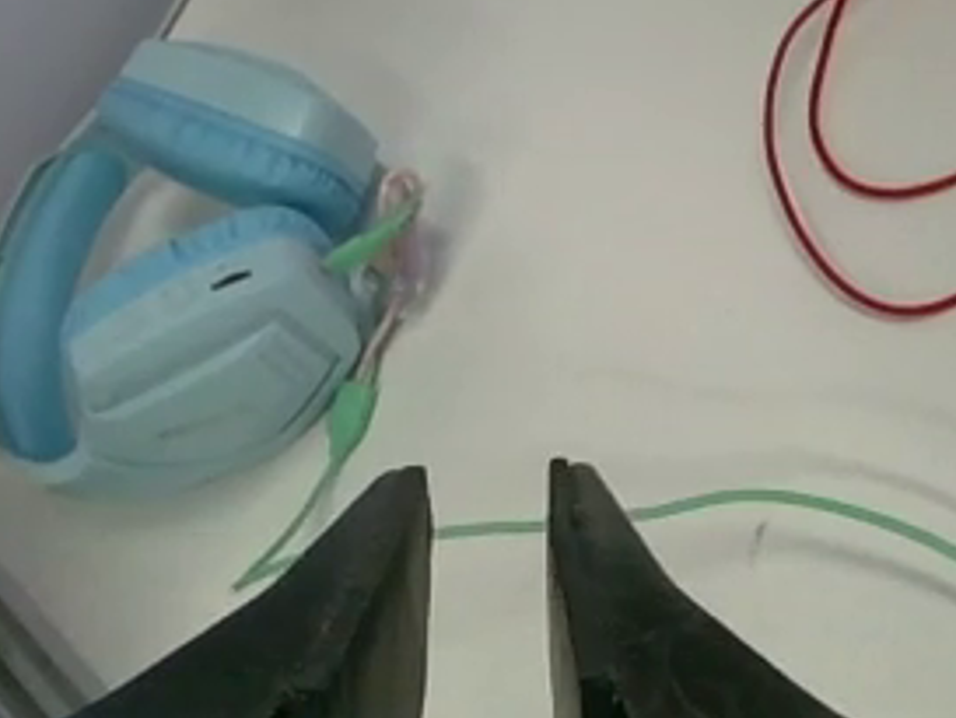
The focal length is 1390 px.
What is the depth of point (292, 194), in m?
0.507
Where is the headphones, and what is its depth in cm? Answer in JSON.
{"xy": [152, 380], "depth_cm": 48.3}
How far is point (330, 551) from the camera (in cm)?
11.6
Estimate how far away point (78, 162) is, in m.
0.620
